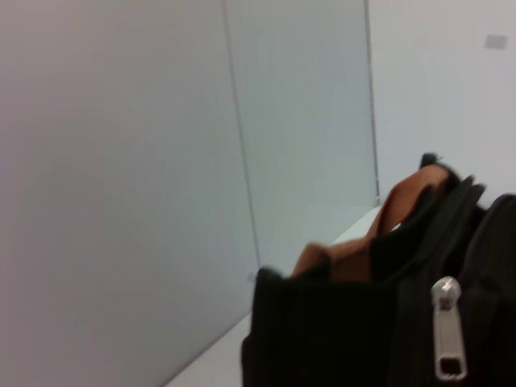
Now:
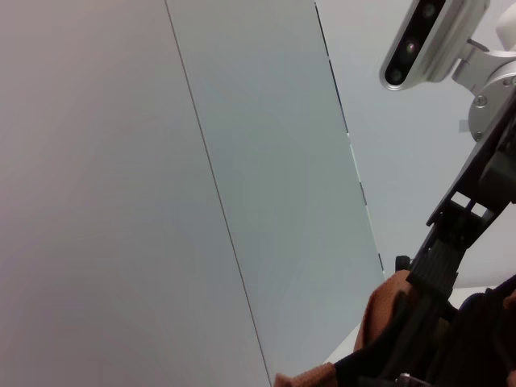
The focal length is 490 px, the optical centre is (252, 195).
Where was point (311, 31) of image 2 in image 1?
out of view
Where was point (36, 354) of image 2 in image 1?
[39, 209]
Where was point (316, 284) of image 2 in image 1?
[313, 185]
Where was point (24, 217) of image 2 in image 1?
[32, 64]
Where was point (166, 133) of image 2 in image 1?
out of view
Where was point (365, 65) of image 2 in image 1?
out of view
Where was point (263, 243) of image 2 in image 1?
[268, 136]
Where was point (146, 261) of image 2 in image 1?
[153, 134]
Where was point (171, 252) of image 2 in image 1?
[178, 130]
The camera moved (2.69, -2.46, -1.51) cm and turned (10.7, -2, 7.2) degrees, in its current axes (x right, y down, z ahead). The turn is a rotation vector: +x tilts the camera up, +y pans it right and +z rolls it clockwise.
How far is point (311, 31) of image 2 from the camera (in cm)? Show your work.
Same point in image 1: out of view, so can't triangulate
Depth by eye ≈ 85.8 cm
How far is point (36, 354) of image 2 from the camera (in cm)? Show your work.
Same point in image 1: (39, 209)
Lens distortion: small
Without the rotation = (39, 209) rotated by (-10.7, 2, -7.2) degrees = (63, 327)
Parallax in x = 63 − 36 = 27 px
Pixels from centre = 63 − 252 = -189 px
Depth = (focal length × move right − pixels from centre × move ahead) ÷ parallax = (490 × 2.69 − (-189) × (-1.51)) ÷ 27 = (1318.1 − 285.39) ÷ 27 = 1032.71 ÷ 27 = 38.2 cm
